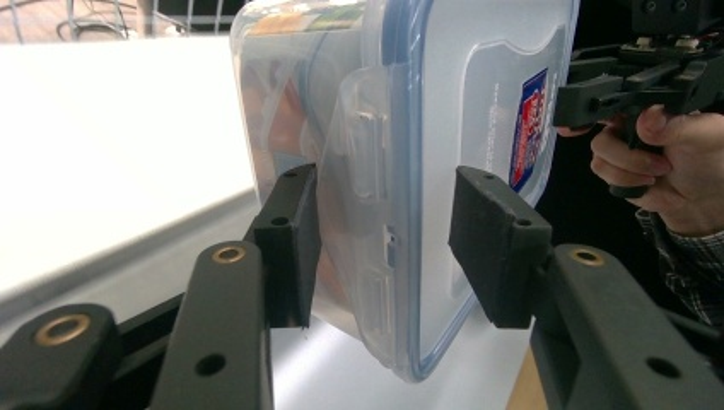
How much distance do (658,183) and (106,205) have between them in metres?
0.491

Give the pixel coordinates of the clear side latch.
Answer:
(367, 171)

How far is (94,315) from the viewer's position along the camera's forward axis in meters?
0.061

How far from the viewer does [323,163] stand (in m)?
0.127

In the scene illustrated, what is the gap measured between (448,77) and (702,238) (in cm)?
29.8

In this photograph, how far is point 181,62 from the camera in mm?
633

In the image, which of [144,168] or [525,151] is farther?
[144,168]

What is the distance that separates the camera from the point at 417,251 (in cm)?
11.9

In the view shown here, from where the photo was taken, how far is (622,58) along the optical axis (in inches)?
9.84

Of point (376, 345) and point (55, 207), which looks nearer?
point (376, 345)

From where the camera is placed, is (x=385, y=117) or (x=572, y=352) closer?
(x=572, y=352)

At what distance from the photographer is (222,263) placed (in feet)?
0.240

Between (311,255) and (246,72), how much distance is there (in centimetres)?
8.6

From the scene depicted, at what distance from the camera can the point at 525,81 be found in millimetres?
184

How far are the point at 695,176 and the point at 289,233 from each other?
0.288 m

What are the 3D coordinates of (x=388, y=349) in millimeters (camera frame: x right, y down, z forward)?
(10, 57, 146)

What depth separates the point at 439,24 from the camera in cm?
9.8

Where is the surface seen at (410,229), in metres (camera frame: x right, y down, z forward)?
(0.015, 0.007, 0.112)
